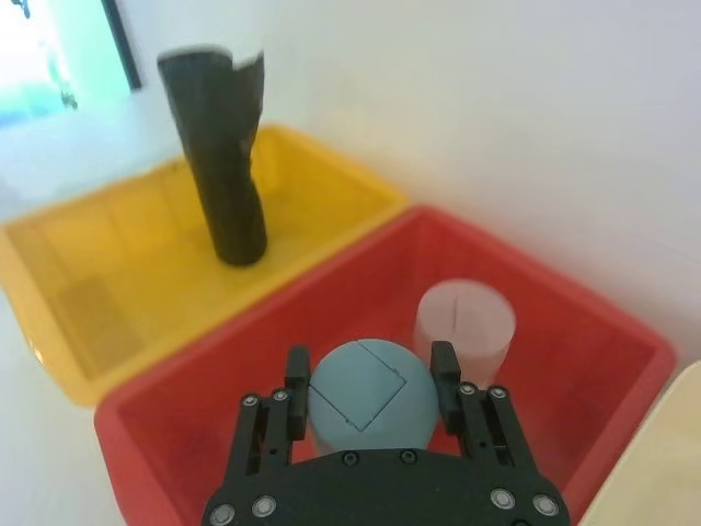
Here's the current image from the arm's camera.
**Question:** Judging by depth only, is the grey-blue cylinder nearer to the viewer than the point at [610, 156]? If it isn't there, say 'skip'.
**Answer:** Yes

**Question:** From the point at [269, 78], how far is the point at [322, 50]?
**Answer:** Roughly 10.8 centimetres

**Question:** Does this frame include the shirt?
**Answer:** No

